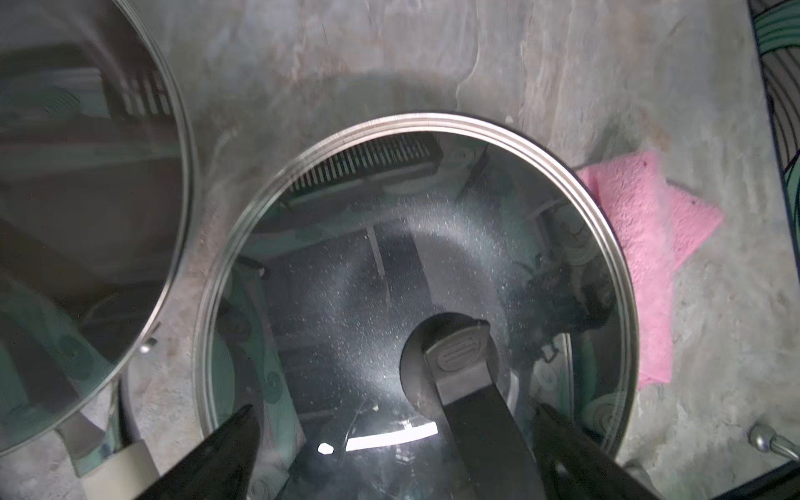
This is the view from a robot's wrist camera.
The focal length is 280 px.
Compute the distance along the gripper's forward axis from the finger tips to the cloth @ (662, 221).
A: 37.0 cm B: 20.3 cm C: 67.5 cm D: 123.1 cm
B: 20.3 cm
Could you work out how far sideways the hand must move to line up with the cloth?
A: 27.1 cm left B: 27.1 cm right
B: 27.1 cm right
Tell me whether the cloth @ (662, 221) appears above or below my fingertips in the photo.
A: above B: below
A: above
